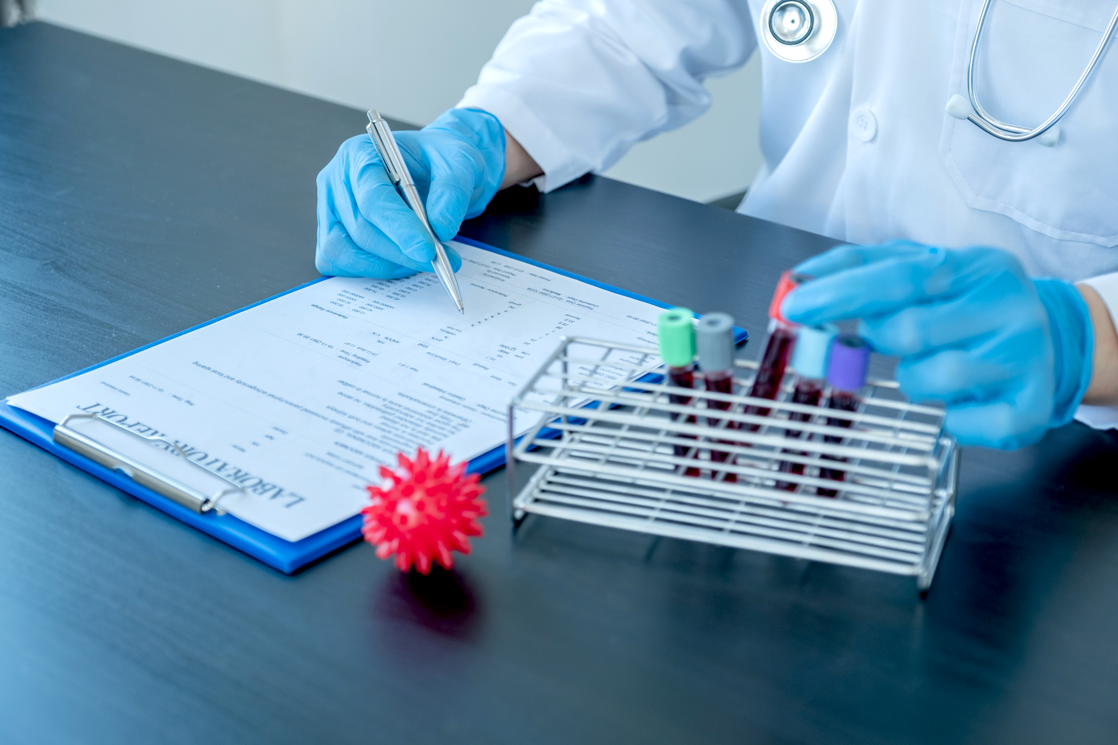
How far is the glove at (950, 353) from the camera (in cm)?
84.0
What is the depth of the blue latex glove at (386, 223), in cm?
108.0
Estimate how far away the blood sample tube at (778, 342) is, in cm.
81.6
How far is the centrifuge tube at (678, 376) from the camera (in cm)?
83.2
